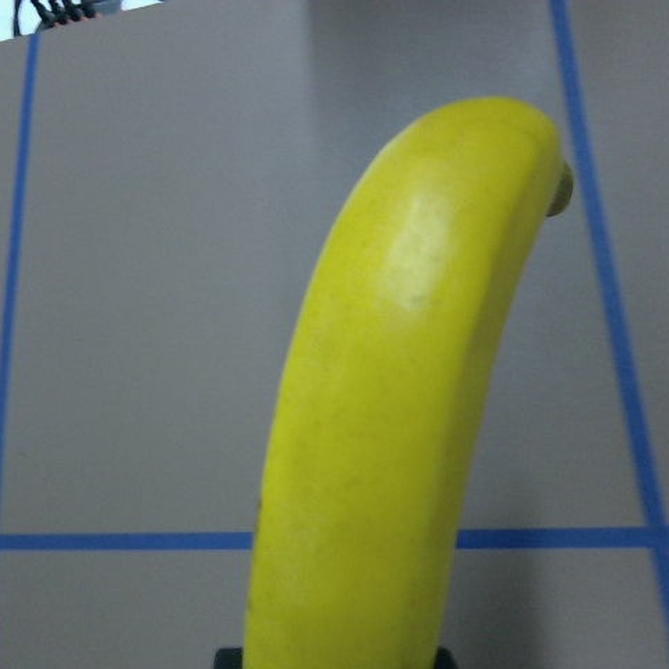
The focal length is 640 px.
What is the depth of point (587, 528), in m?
0.336
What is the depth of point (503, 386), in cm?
36.5
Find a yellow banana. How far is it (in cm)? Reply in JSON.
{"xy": [385, 377], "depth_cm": 11.2}
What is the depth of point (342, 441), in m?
0.112
